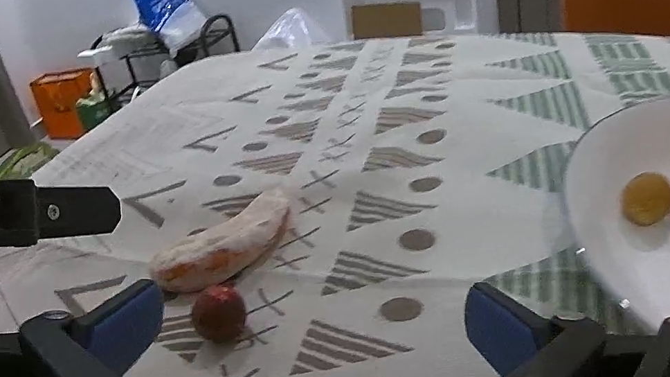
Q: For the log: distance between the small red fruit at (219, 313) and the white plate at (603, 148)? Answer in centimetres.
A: 19.9 centimetres.
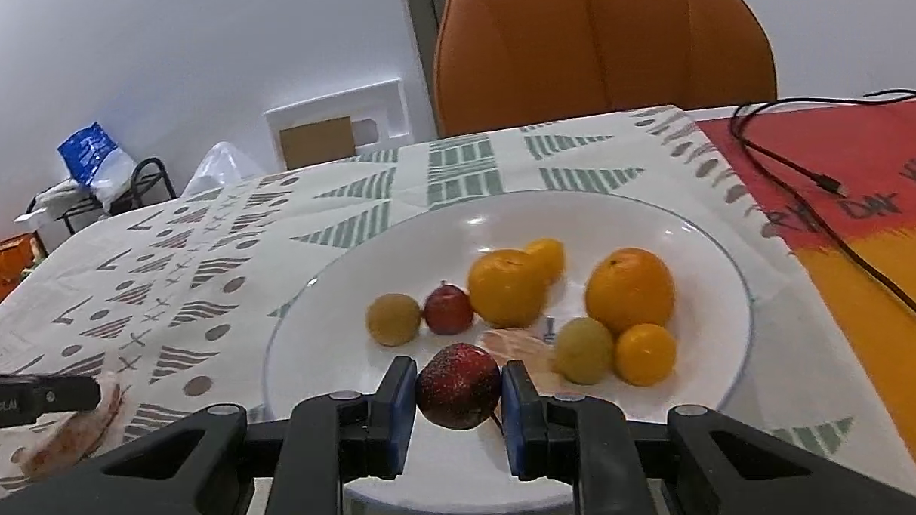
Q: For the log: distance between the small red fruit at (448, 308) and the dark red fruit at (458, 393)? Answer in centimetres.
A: 14.6 centimetres.
